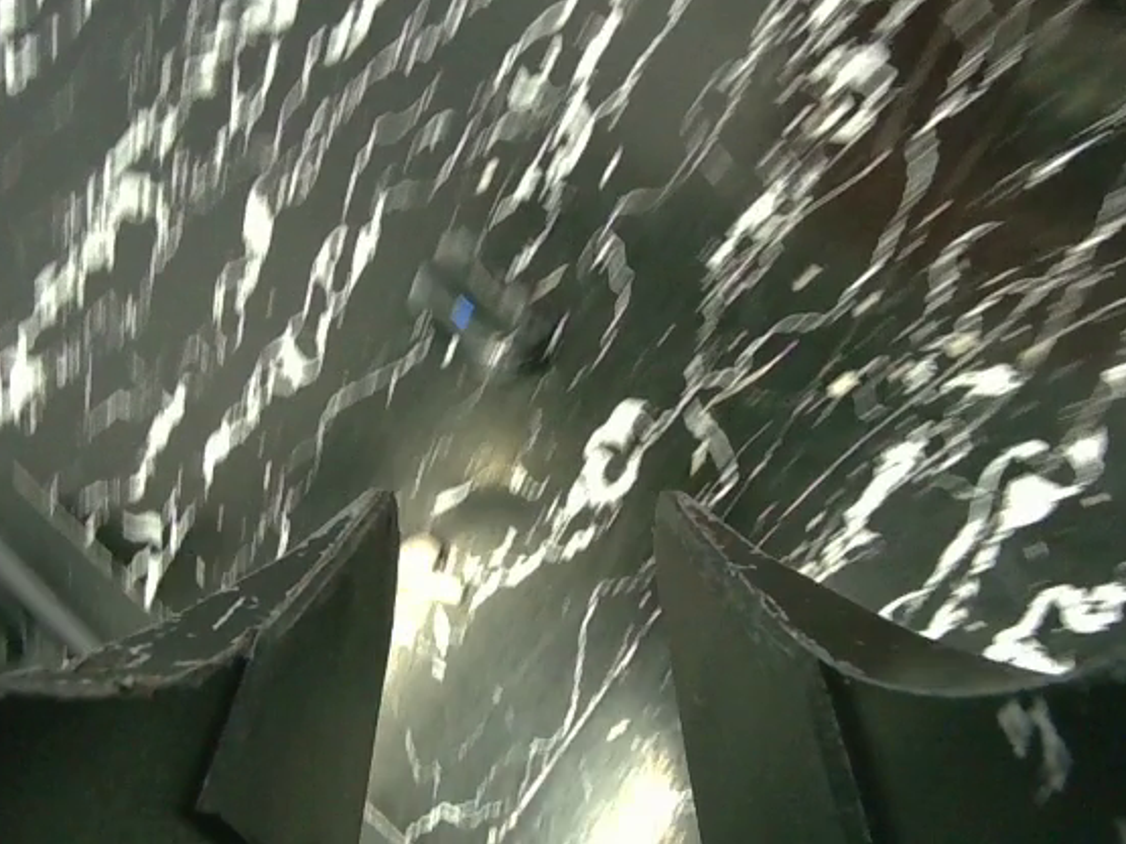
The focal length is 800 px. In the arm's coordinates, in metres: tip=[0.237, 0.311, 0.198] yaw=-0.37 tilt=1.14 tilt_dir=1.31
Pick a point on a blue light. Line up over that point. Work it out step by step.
Blue light: at (461, 317)
Going straight down, the gripper lands at: (635, 563)
Gap right in the picture ≈ -0.067 m
Gap up in the picture ≈ 0.104 m
Picture right, in the arm's axes = (cos(yaw), sin(yaw)) = (cos(-0.37), sin(-0.37)) = (0.932, -0.362)
Picture up, in the arm's axes = (-sin(yaw), cos(yaw)) = (0.362, 0.932)
Move = gap right · picture right + gap up · picture up = -0.067 · (0.932, -0.362) + 0.104 · (0.362, 0.932) = (-0.025, 0.121) m
Goal = tip + move = (0.237, 0.311) + (-0.025, 0.121) = (0.212, 0.432) m
Distance to move = √((-0.025)² + 0.121²) = 0.124 m
Lined up before moving (within 0.02 m)? 0.124 ≥ 0.02, so no
